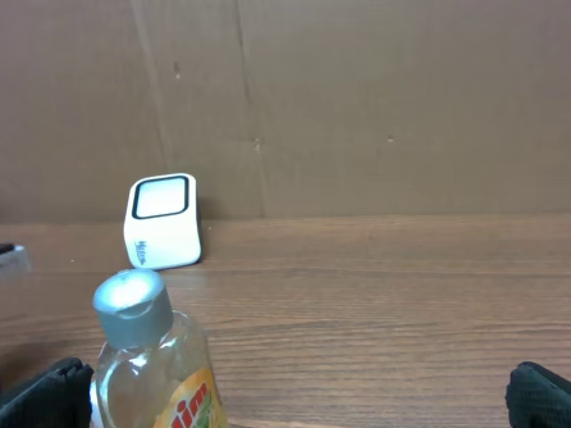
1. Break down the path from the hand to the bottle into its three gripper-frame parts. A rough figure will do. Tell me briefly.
3 inches to the left, 4 inches down and 3 inches forward.
